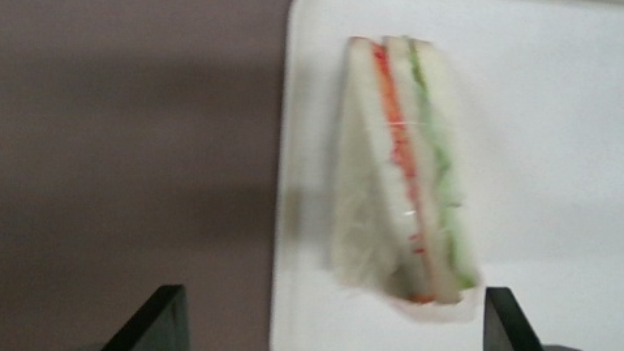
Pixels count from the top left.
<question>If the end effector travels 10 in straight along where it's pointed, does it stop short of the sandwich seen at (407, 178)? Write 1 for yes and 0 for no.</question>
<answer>0</answer>
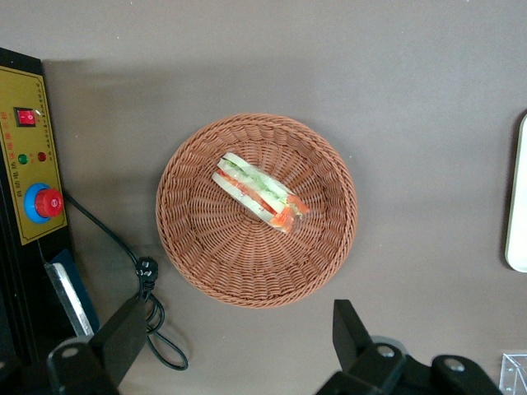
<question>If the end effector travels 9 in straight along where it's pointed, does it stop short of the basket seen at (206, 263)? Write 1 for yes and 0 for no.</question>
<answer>1</answer>
